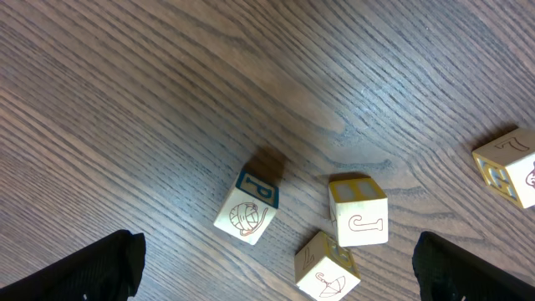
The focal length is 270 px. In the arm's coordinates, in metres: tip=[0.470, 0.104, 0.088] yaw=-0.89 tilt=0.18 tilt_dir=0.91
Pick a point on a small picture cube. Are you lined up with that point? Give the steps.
Small picture cube: at (357, 196)
Where the gripper would land: (273, 162)
Error right in the image: about 0.051 m
Error up in the image: about -0.012 m
Image right, in the arm's axes = (cos(yaw), sin(yaw)) = (cos(-0.89), sin(-0.89)) = (0.629, -0.777)
Image up, in the arm's axes = (-sin(yaw), cos(yaw)) = (0.777, 0.629)
Move = error right * image right + error up * image up = 0.051 * (0.629, -0.777) + (-0.012) * (0.777, 0.629) = (0.023, -0.047) m
New position = tip + move = (0.470, 0.104) + (0.023, -0.047) = (0.493, 0.057) m
Length of the move = sqrt(0.023^2 + (-0.047)^2) = 0.052 m
Lined up (within 0.02 m)? 0.052 >= 0.02, so no
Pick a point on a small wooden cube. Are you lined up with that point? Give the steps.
Small wooden cube: at (247, 210)
Where the gripper would land: (273, 162)
Error right in the image: about -0.014 m
Error up in the image: about -0.020 m
Image right, in the arm's axes = (cos(yaw), sin(yaw)) = (cos(-0.89), sin(-0.89)) = (0.629, -0.777)
Image up, in the arm's axes = (-sin(yaw), cos(yaw)) = (0.777, 0.629)
Move = error right * image right + error up * image up = -0.014 * (0.629, -0.777) + (-0.020) * (0.777, 0.629) = (-0.024, -0.002) m
New position = tip + move = (0.470, 0.104) + (-0.024, -0.002) = (0.446, 0.102) m
Length of the move = sqrt((-0.024)^2 + (-0.002)^2) = 0.024 m
Lined up (within 0.02 m)? 0.024 >= 0.02, so no
